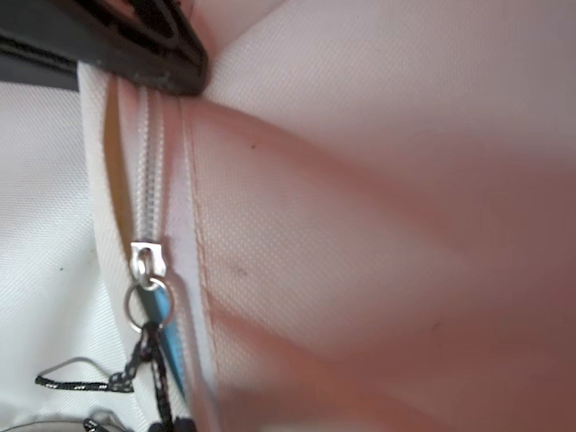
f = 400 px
### What's the camera-distance offset of the point at (58, 182) beyond the point at (162, 44), in centimeters?
3.4 centimetres, approximately.

### i need the depth for the point at (66, 405)
I need it in centimeters.
16.9 centimetres from the camera.

### Depth to the point at (1, 184), please. I need it in centimeters.
About 13.8 centimetres.

